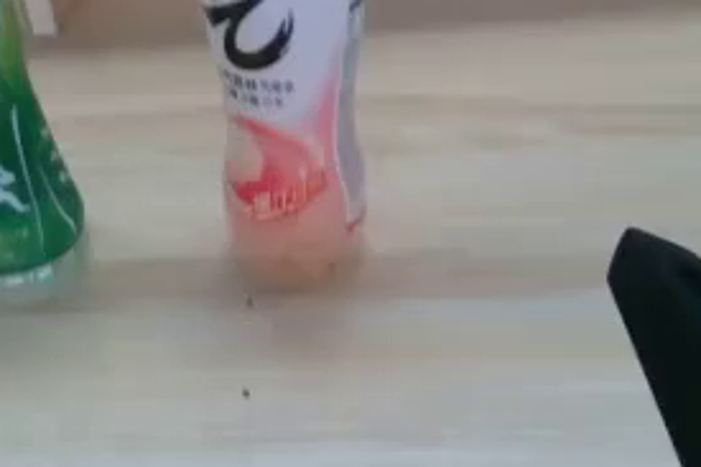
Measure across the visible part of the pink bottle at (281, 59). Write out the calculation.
Real size ≈ 5.4 cm
Edges: (217, 59), (358, 59)
Apparent size = 358 − 217 = 141 px
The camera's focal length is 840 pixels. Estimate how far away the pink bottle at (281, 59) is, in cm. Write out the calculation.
Distance = focal length × real size ÷ apparent size = 840 × 5.4 ÷ 141 = 32.2 cm
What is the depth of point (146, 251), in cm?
43.2
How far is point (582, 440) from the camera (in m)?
0.325
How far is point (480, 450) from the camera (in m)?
0.326
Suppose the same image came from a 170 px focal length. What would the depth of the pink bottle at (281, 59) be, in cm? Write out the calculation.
Distance = focal length × real size ÷ apparent size = 170 × 5.4 ÷ 141 = 6.5 cm
